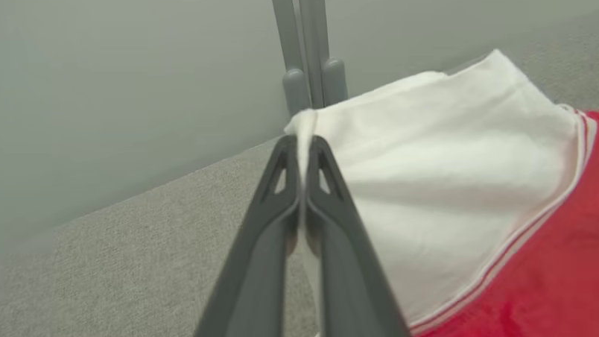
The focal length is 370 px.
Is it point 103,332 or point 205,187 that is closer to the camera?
point 103,332

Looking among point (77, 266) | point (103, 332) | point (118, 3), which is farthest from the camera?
point (118, 3)

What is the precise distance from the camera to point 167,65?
506 mm

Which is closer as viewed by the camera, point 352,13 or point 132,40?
point 132,40

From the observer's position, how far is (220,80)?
1.837 ft

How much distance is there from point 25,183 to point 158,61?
280 millimetres

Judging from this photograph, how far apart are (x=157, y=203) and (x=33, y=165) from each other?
365 millimetres

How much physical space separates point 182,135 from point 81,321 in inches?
16.12

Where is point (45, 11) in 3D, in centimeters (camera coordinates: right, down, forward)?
(-30.0, -18.4, 39.9)

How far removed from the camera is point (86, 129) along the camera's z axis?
522 mm

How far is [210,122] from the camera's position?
60.5 centimetres

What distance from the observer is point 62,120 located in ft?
1.63

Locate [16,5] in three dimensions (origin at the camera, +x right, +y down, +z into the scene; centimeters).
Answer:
(-32.5, -18.5, 38.3)

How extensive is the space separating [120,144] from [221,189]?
357 mm

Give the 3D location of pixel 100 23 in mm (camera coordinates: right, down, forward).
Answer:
(-252, -183, 433)

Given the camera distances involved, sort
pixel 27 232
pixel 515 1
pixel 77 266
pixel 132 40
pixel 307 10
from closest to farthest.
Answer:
1. pixel 77 266
2. pixel 132 40
3. pixel 307 10
4. pixel 27 232
5. pixel 515 1

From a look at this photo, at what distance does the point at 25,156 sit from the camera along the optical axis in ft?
1.67

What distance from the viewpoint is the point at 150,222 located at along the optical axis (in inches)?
10.84

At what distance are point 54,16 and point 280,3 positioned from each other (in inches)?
11.55

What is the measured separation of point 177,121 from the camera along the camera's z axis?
0.58 m

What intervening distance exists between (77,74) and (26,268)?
0.969ft

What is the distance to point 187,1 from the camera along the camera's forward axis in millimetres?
458

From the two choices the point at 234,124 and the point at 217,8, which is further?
the point at 234,124
